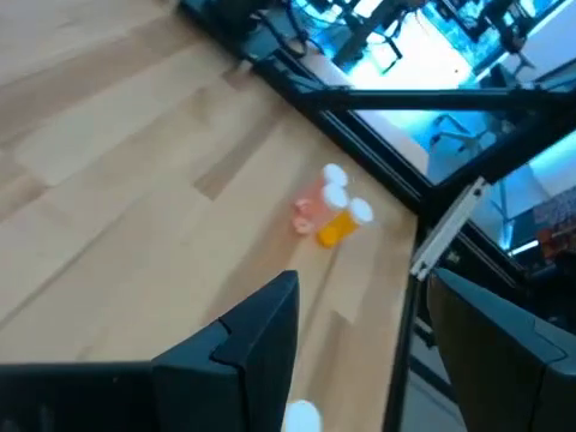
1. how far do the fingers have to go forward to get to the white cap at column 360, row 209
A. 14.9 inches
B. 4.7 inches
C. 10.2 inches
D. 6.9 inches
C. 10.2 inches
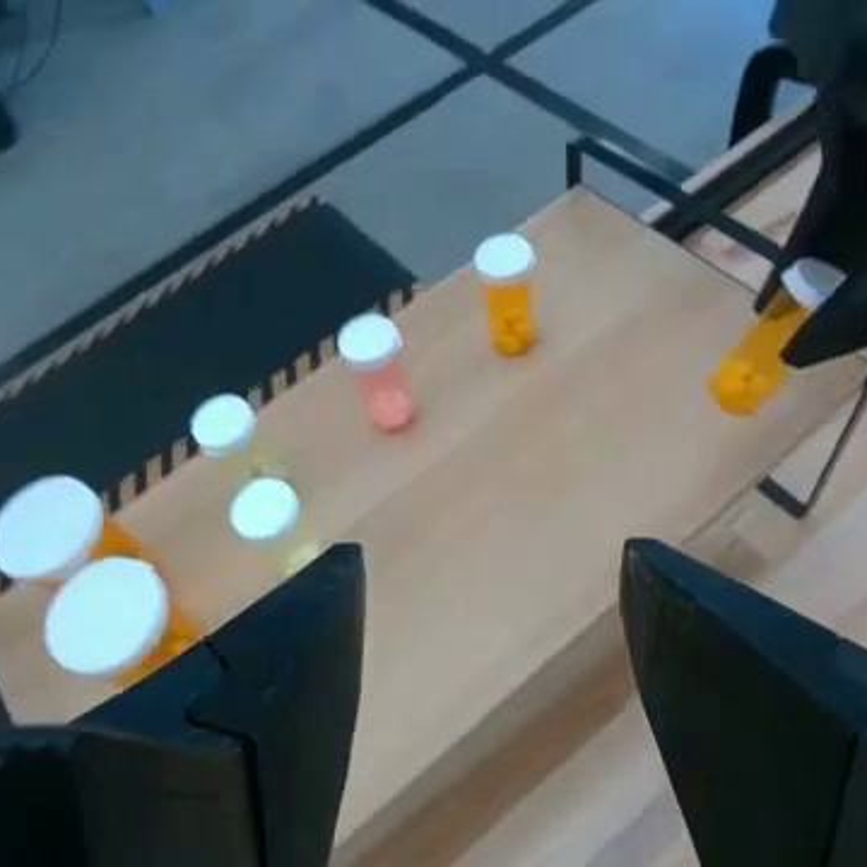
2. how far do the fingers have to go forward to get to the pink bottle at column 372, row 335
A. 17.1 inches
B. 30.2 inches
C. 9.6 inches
C. 9.6 inches
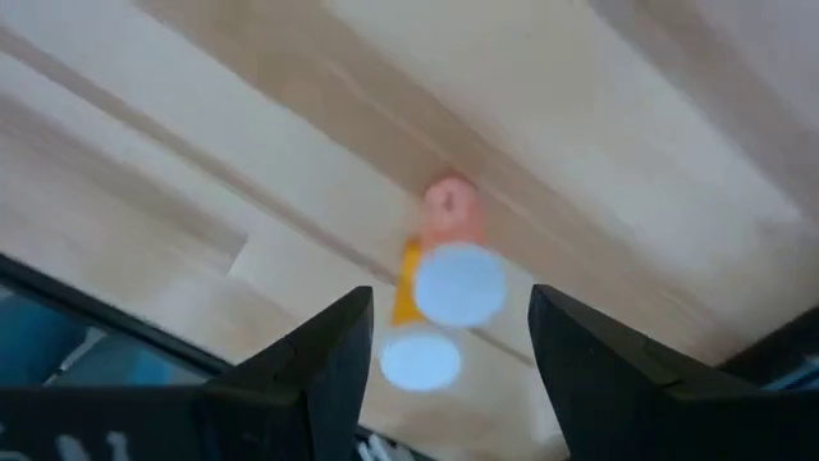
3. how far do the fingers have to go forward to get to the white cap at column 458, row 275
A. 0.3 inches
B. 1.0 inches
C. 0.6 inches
B. 1.0 inches
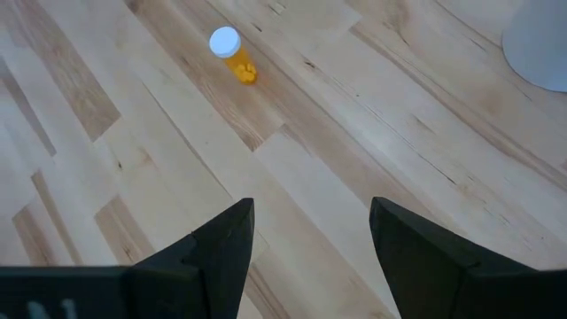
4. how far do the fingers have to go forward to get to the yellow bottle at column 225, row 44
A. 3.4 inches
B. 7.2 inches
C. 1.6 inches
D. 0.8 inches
B. 7.2 inches
